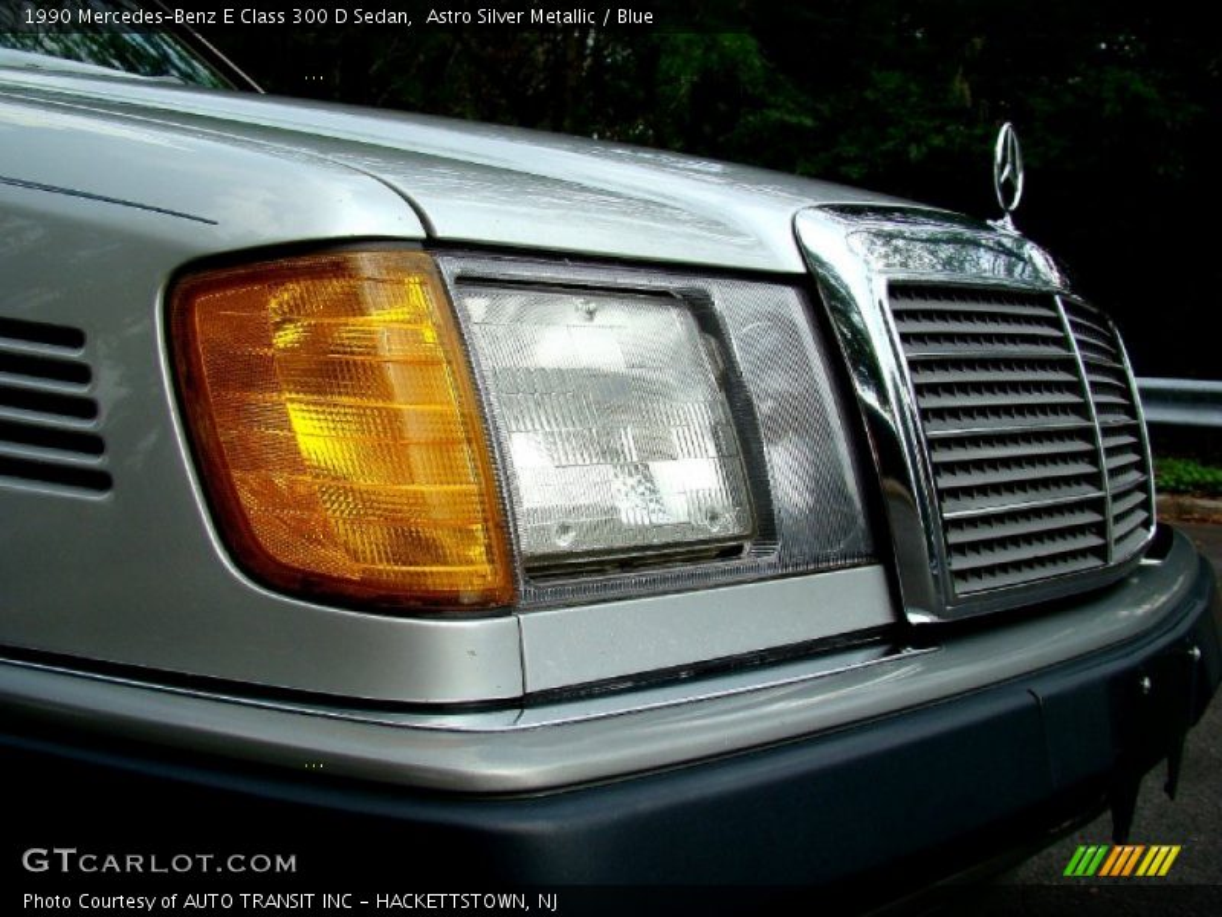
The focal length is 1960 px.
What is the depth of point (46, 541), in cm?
125.3
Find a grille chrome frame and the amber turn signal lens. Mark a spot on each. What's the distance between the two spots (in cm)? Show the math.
Grille chrome frame: pixel (889, 392), depth ≈ 145.7 cm
Amber turn signal lens: pixel (342, 428), depth ≈ 124.6 cm
Gap across the image ≈ 37.8 cm
Depth gap = 145.7 - 124.6 = 21.1 cm
Distance = sqrt(gap across the image^2 + depth gap^2) = sqrt(37.8^2 + 21.1^2) = 43.3 cm
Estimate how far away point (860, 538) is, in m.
1.450
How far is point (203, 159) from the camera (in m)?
1.284
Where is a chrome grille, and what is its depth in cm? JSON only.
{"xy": [1024, 434], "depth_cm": 159.0}
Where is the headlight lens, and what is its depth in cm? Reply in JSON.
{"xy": [555, 456], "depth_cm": 130.5}
